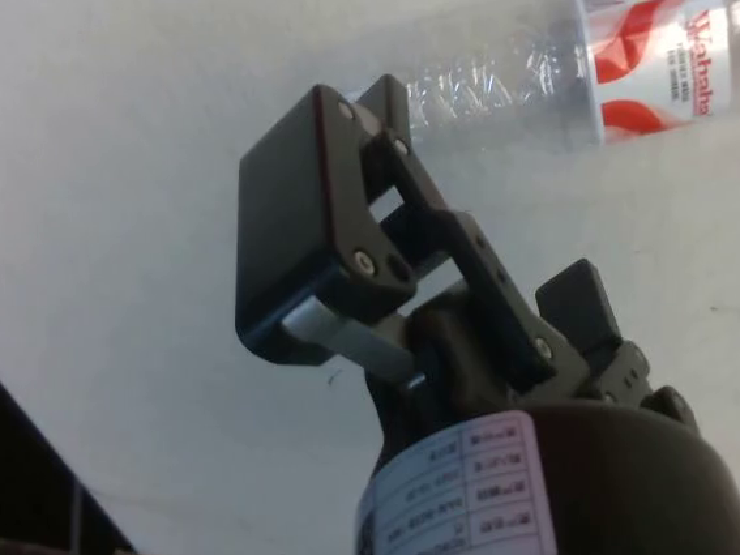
quick q: point (72, 442) farther from cam than the bottle at (590, 63)? Answer yes or no.
Answer:
Yes
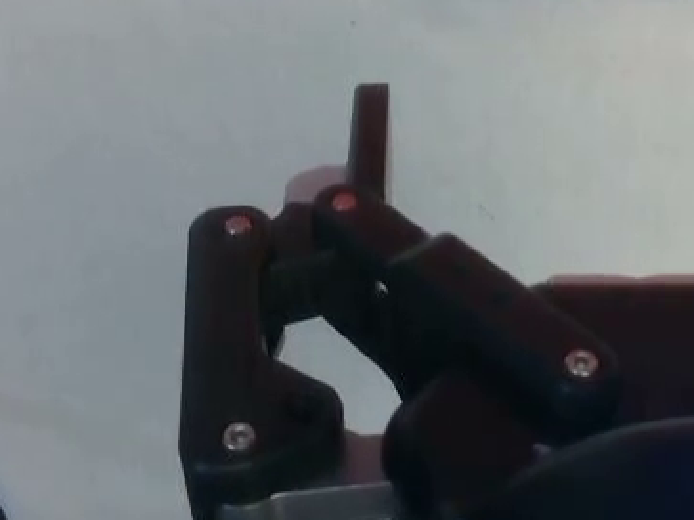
quick q: point (155, 433) farther from cam than point (494, 85)? Answer yes or no.
Answer:
Yes
